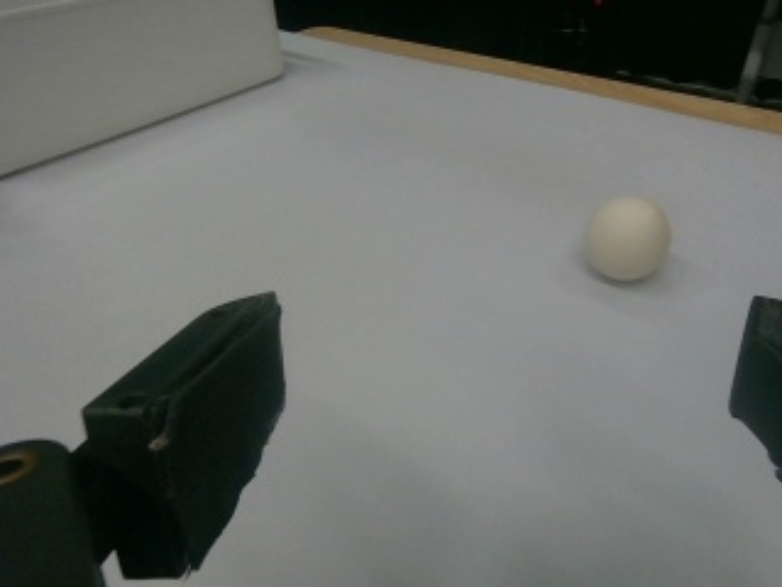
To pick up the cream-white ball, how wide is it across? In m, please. 0.037
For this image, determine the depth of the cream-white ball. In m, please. 0.242
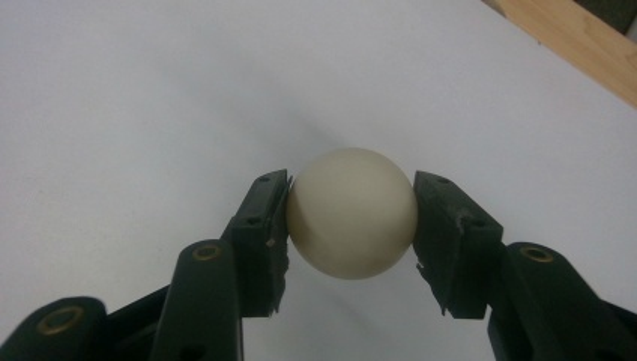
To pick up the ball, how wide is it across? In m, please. 0.036
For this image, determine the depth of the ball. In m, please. 0.085
